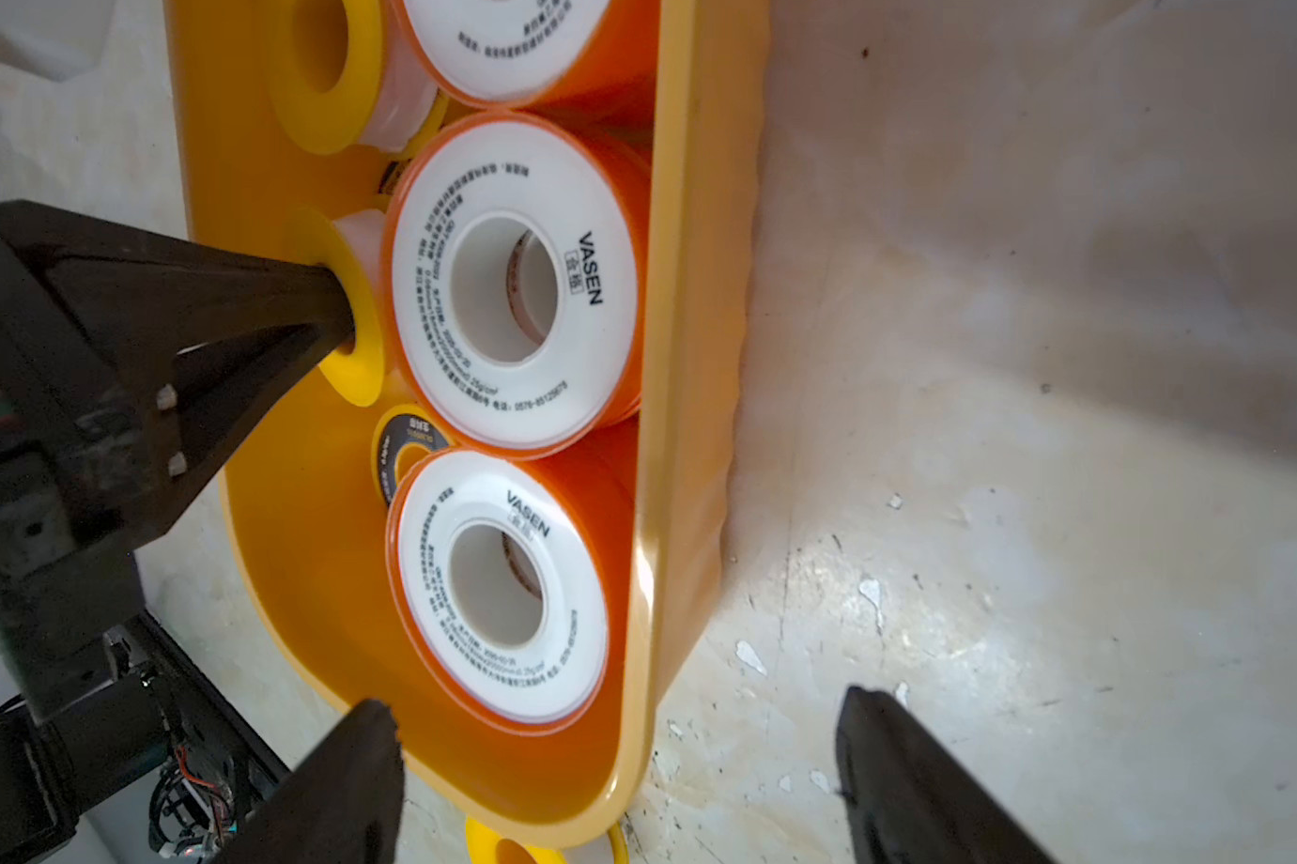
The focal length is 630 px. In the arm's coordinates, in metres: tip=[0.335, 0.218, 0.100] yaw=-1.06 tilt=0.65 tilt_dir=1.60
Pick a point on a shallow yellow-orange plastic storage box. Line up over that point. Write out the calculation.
Shallow yellow-orange plastic storage box: at (545, 788)
Spot straight below the gripper: (812, 526)
Gap right in the image ≈ -0.044 m
Gap up in the image ≈ -0.054 m
Image right, in the arm's axes = (cos(yaw), sin(yaw)) = (cos(-1.06), sin(-1.06)) = (0.489, -0.872)
Image up, in the arm's axes = (-sin(yaw), cos(yaw)) = (0.872, 0.489)
Move = gap right × image right + gap up × image up = -0.044 × (0.489, -0.872) + (-0.054) × (0.872, 0.489) = (-0.069, 0.012) m
Target = tip + move = (0.335, 0.218) + (-0.069, 0.012) = (0.266, 0.230) m
Length of the move = √((-0.069)² + 0.012²) = 0.070 m
Lined up to begin with (within 0.02 m)? 0.070 ≥ 0.02, so no
